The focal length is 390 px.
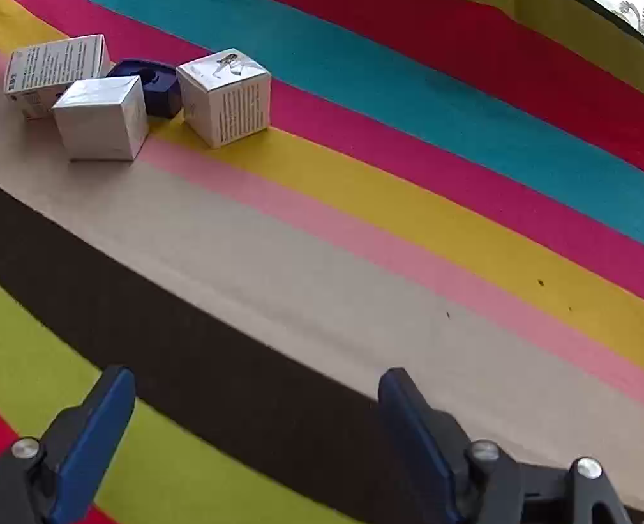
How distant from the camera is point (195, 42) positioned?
0.791 feet

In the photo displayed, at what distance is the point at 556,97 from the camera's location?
0.22 m

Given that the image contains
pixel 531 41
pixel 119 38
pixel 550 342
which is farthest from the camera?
pixel 119 38

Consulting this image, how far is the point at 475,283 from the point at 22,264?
0.21m

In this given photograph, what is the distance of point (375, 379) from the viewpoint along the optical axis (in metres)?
0.14

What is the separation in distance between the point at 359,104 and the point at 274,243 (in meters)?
0.12

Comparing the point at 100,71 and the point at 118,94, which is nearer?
the point at 118,94

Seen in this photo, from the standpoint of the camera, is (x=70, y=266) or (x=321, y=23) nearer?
(x=70, y=266)

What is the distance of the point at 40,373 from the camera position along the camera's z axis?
11.6 centimetres

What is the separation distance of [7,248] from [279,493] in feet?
0.54

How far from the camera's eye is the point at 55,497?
5.4cm

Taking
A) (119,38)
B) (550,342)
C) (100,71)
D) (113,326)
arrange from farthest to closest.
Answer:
(119,38), (100,71), (550,342), (113,326)

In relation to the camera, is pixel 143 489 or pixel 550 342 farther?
pixel 550 342

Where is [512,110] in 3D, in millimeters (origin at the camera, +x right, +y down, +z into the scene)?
(133, -100, 231)

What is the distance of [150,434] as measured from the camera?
0.372 feet

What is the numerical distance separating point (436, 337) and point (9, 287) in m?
0.19

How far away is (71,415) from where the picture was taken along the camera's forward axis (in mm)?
74

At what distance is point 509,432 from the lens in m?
0.13

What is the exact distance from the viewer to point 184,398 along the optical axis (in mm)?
124

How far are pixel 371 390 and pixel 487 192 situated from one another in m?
0.14

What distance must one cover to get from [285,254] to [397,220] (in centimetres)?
6.1

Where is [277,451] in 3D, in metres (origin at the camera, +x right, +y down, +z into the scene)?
(-0.013, 0.063, 0.119)

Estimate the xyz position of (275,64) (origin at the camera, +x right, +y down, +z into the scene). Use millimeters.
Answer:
(-28, -135, 243)
